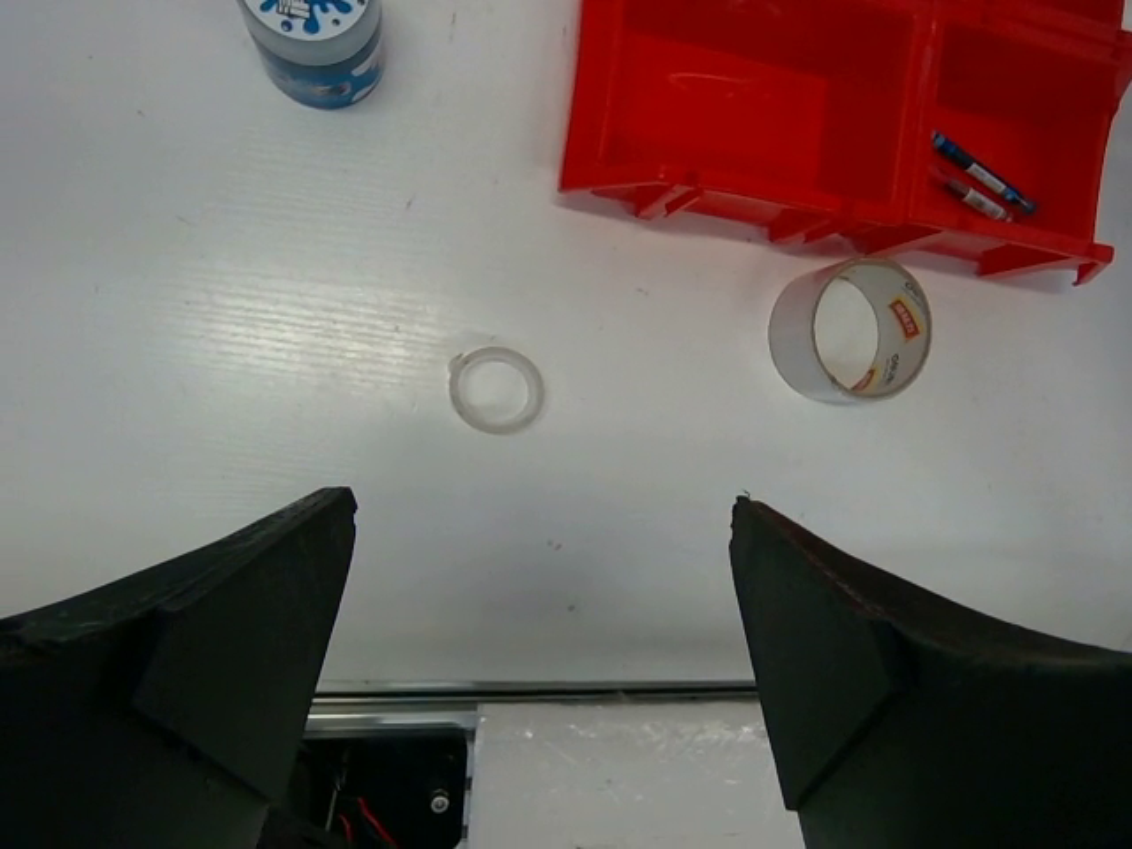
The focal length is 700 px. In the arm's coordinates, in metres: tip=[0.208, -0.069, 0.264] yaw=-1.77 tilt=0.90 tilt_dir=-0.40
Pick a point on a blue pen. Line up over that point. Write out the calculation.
Blue pen: at (964, 158)
Where the gripper would land: (447, 455)
Error right in the image ≈ 0.332 m
Error up in the image ≈ 0.195 m
Image right, in the arm's axes = (cos(yaw), sin(yaw)) = (cos(-1.77), sin(-1.77)) = (-0.198, -0.980)
Image up, in the arm's axes = (-sin(yaw), cos(yaw)) = (0.980, -0.198)
Move = error right * image right + error up * image up = 0.332 * (-0.198, -0.980) + 0.195 * (0.980, -0.198) = (0.125, -0.364) m
Goal = tip + move = (0.208, -0.069) + (0.125, -0.364) = (0.333, -0.433) m
Length of the move = sqrt(0.125^2 + (-0.364)^2) = 0.385 m
Lined up already (within 0.02 m)? 0.385 >= 0.02, so no
